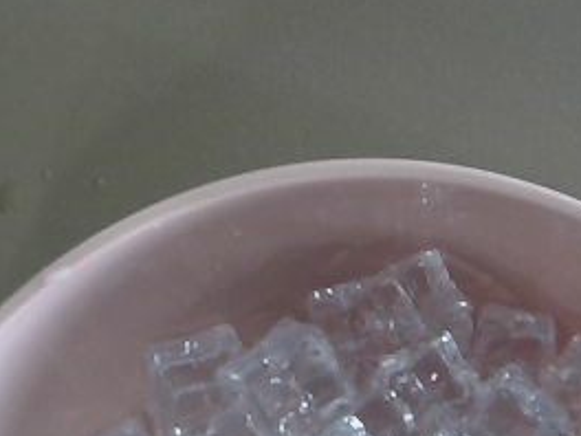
[request] Need depth of the spot at pixel (31, 29) from the camera.
[reply] 294mm.
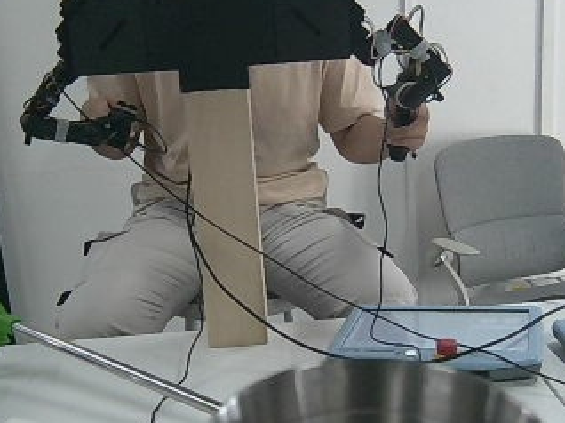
[request] Need depth of the spot at pixel (560, 114) from the camera.
[reply] 2590mm.
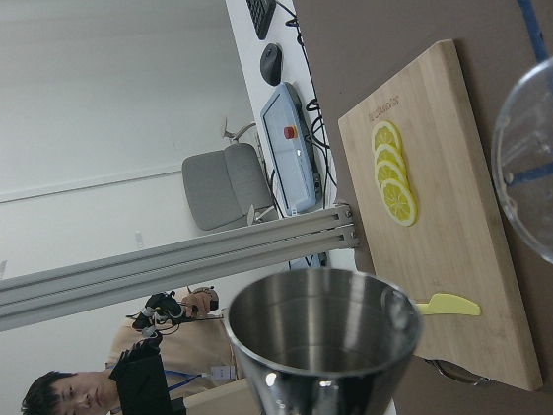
[request] Need depth of the spot at pixel (40, 104) from the camera.
[reply] 2480mm.
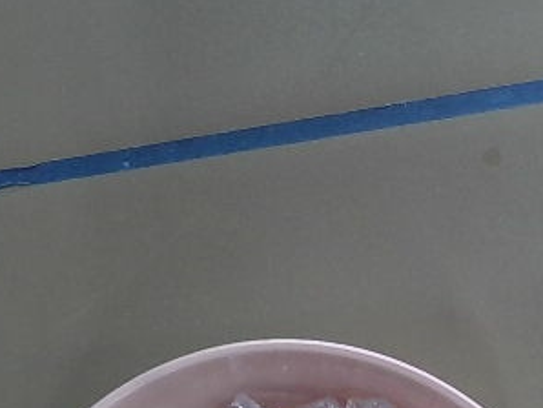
[request] Need depth of the spot at pixel (401, 121) from the camera.
[reply] 374mm.
